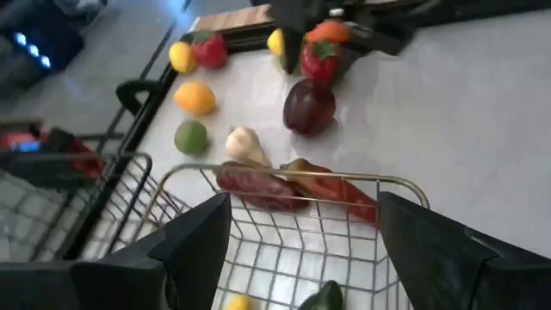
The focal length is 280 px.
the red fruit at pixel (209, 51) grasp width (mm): 65
